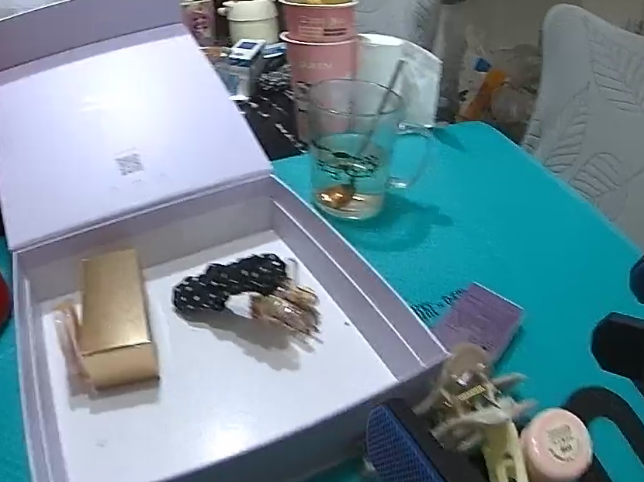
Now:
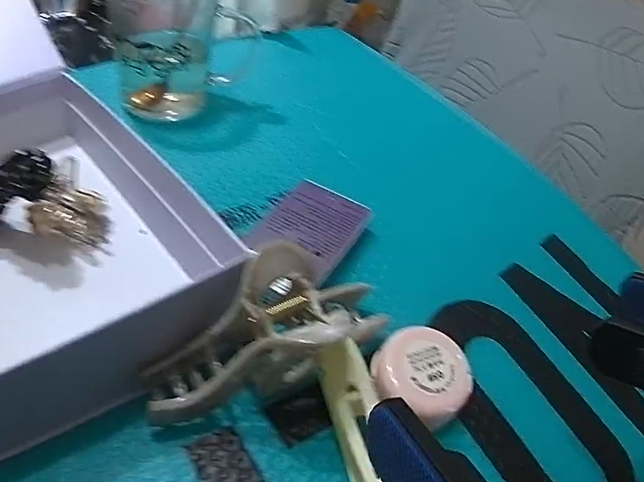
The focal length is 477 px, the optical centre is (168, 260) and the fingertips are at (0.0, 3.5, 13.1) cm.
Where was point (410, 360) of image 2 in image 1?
[549, 435]
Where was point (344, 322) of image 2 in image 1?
[508, 406]
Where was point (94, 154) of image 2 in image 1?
[299, 251]
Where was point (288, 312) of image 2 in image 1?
[471, 399]
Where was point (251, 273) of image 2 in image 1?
[447, 370]
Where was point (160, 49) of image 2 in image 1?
[353, 158]
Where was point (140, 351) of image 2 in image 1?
[357, 427]
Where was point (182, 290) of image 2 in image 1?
[398, 383]
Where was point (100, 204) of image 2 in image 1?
[313, 298]
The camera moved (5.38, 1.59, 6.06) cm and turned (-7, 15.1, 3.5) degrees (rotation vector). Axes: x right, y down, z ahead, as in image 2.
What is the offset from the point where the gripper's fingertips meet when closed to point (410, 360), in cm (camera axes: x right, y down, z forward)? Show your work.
In image 1: (549, 435)
Lens distortion: too large to triangulate
Estimated depth: about 19.1 cm
Right of the camera: about 10.9 cm
Down from the camera: about 4.5 cm
From the fingertips = (right, down, depth) - fingertips = (10.9, 4.5, 19.1) - (0.0, 3.5, 13.1) = (10.9, 1.0, 6.0) cm
Would closing now pinch that exact spot? no
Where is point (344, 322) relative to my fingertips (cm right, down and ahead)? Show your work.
In image 1: (508, 406)
Lens distortion: too large to triangulate
Estimated depth: about 16.8 cm
Right of the camera: about 6.6 cm
Down from the camera: about 2.3 cm
From the fingertips = (right, down, depth) - fingertips = (6.6, 2.3, 16.8) - (0.0, 3.5, 13.1) = (6.6, -1.2, 3.7) cm
Would closing now pinch that exact spot? no
